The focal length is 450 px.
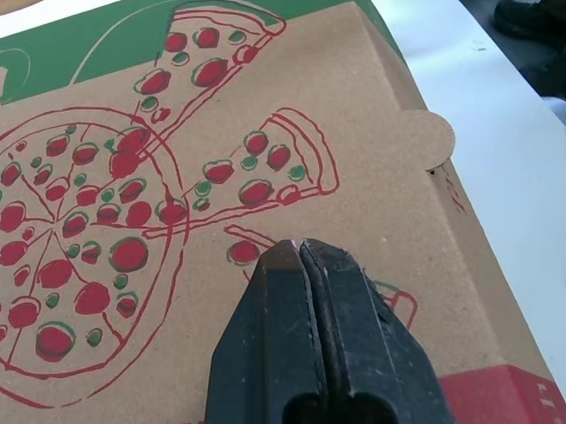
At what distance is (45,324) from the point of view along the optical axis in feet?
0.372

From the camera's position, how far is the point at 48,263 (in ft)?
0.403

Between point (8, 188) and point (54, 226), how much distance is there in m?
0.027

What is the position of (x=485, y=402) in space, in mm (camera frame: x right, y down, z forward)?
(35, 34, 80)

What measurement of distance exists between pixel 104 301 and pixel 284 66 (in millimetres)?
88

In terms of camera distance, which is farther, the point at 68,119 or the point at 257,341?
the point at 68,119

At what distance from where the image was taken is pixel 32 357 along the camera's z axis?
4.30 inches

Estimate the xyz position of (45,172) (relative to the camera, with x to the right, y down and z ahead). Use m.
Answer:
(-0.077, -0.013, 0.141)

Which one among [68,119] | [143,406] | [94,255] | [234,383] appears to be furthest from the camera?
[68,119]

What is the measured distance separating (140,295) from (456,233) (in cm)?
7.8

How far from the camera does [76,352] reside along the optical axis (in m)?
0.107

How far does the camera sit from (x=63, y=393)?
103mm

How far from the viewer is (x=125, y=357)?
0.104 meters

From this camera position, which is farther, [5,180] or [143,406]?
[5,180]

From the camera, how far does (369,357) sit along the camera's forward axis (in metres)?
0.063

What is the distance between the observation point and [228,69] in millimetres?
147

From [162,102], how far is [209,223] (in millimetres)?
51

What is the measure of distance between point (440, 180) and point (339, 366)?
67 mm

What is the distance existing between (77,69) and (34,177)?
48 millimetres

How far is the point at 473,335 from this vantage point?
0.089 meters

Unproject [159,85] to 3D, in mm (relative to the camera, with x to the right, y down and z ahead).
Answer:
(-42, -43, 150)

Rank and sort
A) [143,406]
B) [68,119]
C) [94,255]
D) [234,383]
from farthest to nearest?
[68,119]
[94,255]
[143,406]
[234,383]

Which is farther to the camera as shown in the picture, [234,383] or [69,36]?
[69,36]
